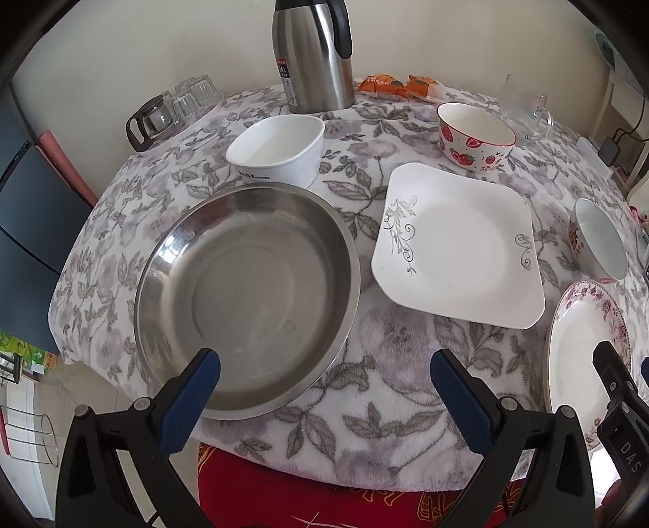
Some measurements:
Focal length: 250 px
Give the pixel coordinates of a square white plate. (458, 243)
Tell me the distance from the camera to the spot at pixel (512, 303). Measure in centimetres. 17.4 centimeters
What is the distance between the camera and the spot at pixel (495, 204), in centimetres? 22.0 centimeters
